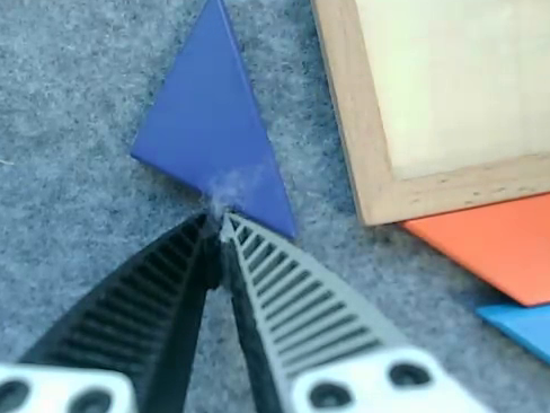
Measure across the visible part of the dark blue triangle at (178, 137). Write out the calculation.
Physical size ≈ 3.2 cm
Opposite edges: (131, 154), (258, 111)
Size in the image = √((258 − 131)² + (154 − 111)²) = 134 px
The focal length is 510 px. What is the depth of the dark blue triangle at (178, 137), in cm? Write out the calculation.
Depth = focal length × physical size ÷ size in the image = 510 × 3.2 ÷ 134 = 12.2 cm
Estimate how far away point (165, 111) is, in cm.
12.3
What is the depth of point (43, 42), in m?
0.135
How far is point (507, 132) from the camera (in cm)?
12.0
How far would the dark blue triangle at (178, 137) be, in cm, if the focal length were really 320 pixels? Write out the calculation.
Depth = focal length × physical size ÷ size in the image = 320 × 3.2 ÷ 134 = 7.6 cm
